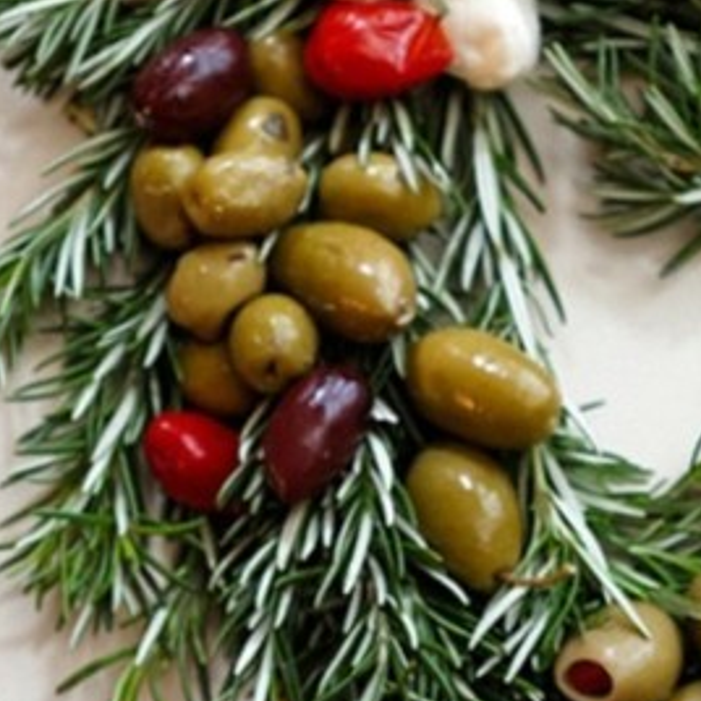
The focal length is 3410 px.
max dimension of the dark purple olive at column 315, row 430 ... 2.4 centimetres
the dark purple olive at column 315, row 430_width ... 1.5 centimetres
